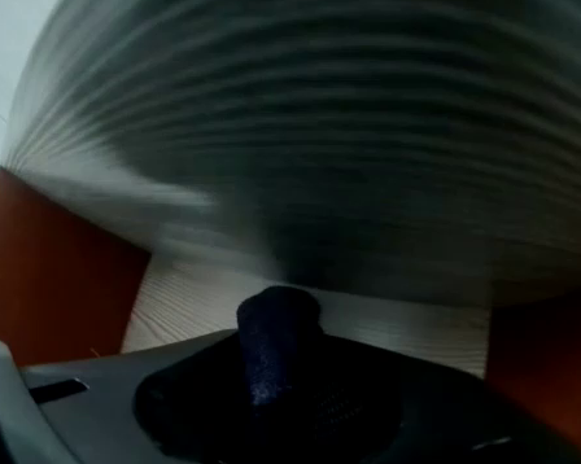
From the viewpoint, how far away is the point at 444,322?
97mm

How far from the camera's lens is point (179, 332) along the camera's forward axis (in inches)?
4.59

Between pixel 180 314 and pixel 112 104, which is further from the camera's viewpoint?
pixel 180 314

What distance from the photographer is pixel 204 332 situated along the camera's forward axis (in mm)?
115

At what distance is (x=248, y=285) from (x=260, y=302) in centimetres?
2.7

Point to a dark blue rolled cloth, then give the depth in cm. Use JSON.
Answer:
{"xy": [276, 340], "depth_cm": 8.6}

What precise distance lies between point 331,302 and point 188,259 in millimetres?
102

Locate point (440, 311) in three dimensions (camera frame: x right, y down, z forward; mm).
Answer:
(92, 48, 100)

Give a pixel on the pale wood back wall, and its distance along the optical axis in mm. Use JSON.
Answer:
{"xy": [406, 320], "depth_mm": 101}

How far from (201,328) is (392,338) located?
0.393 ft

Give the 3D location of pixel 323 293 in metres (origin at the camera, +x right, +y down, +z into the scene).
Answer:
(0.020, 0.037, 0.115)

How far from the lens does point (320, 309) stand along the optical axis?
0.366 ft

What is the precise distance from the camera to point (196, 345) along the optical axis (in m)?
0.075

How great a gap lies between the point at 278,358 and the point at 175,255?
101 millimetres

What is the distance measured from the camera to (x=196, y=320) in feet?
0.390

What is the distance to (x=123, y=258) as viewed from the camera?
12.0 centimetres

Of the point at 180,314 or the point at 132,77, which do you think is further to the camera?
the point at 180,314

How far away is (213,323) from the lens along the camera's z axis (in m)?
0.117
